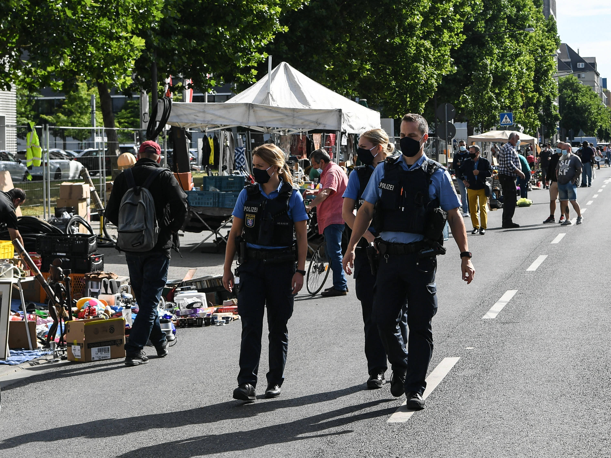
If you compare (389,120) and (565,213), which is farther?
(389,120)

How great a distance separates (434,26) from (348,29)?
6321mm

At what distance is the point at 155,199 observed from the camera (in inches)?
269

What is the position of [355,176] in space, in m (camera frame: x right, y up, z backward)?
(0.38, 0.39, -5.95)

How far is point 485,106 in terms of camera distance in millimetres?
46209

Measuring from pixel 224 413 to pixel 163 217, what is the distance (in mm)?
2138

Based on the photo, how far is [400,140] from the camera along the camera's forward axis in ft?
17.2

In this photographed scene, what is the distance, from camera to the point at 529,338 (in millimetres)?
7217

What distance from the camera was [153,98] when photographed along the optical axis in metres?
21.2

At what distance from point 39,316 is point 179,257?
5.25m

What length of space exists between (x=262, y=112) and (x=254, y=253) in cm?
928

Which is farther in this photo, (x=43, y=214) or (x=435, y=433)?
(x=43, y=214)

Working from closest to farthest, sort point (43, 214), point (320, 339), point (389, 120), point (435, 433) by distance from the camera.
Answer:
point (435, 433) → point (320, 339) → point (43, 214) → point (389, 120)

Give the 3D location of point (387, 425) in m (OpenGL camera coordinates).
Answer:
(0.51, -1.21, -4.90)

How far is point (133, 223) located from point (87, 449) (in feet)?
7.71

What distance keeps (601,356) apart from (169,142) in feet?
97.2

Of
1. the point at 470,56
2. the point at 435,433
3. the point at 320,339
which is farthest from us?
the point at 470,56

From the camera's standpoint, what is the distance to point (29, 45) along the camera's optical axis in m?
16.9

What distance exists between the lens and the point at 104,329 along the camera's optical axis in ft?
23.4

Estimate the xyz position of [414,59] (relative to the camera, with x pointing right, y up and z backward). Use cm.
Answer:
(467, 726, -3396)

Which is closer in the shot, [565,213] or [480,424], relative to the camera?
[480,424]

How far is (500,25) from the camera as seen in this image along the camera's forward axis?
159 feet

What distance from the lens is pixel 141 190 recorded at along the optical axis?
671 centimetres
